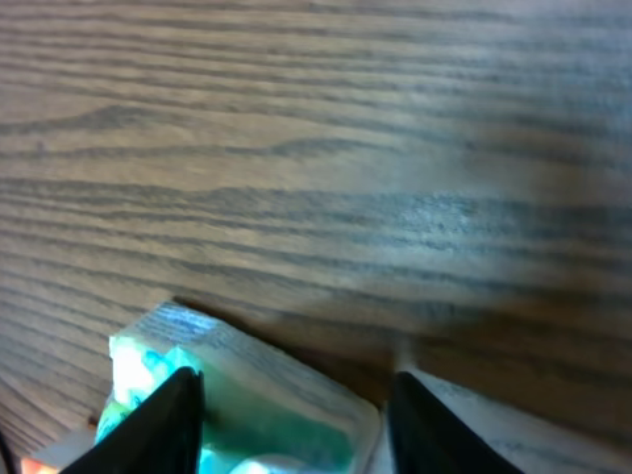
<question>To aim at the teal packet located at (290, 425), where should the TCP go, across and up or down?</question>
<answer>Left by 0.3 centimeters, down by 0.9 centimeters</answer>
